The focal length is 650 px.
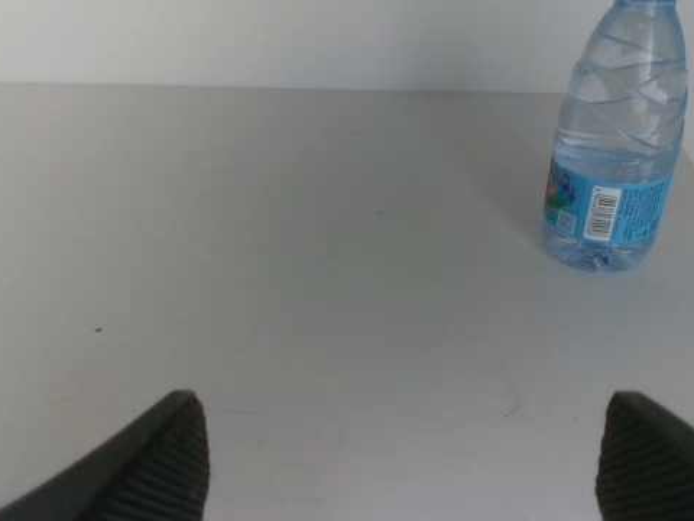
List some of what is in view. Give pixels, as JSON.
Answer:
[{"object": "water bottle", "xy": [618, 145]}]

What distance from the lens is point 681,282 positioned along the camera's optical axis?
0.39 m

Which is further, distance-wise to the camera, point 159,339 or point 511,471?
point 159,339

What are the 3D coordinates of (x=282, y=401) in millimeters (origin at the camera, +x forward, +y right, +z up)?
(318, -31, -68)

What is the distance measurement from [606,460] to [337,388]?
0.713 ft

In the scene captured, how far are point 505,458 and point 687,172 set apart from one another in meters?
0.33

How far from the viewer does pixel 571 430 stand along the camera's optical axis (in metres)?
0.30

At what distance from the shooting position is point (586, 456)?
0.945ft

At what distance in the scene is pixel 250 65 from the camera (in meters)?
0.63

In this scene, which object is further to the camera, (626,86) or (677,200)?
(677,200)

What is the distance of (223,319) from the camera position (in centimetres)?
36.7

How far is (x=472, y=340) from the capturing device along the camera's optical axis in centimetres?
35.0

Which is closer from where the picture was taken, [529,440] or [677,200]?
[529,440]

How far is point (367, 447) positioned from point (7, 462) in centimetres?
15.7

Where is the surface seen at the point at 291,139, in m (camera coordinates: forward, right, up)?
(0.549, -0.046, 0.101)

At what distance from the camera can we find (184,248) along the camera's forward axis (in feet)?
1.38

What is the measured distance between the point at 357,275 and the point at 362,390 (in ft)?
0.30

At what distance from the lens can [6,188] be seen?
48.2cm
